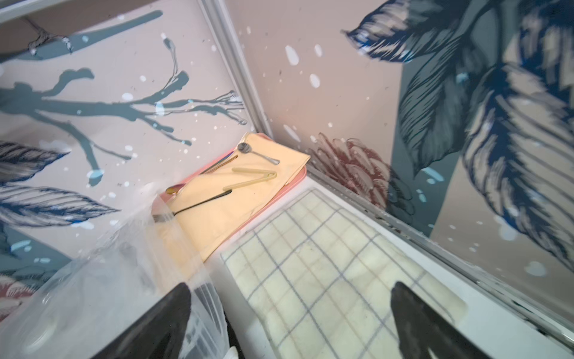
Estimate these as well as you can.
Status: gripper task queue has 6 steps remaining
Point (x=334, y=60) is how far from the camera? 0.307 m
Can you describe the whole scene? A pale sheet with a grid pattern lies on a white surface, and behind it a few slim utensils rest on an orange cloth over something pink or red. A clear plastic-looking item is at the lower left, and dark gripper fingers show at the bottom edge. The walls behind are decorated with blue leaves, branches and pale spots.
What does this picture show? It shows a white surface with a checked, cloth-like sheet and some thin utensils on an orange cloth, set against leaf-patterned walls.
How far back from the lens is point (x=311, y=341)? 0.241 m
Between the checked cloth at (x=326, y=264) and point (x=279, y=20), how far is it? 0.386 m
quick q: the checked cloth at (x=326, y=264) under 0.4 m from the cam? yes
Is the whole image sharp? No, the wall on the right and the gripper fingers look blurry.
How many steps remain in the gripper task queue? There are 6 steps remaining.
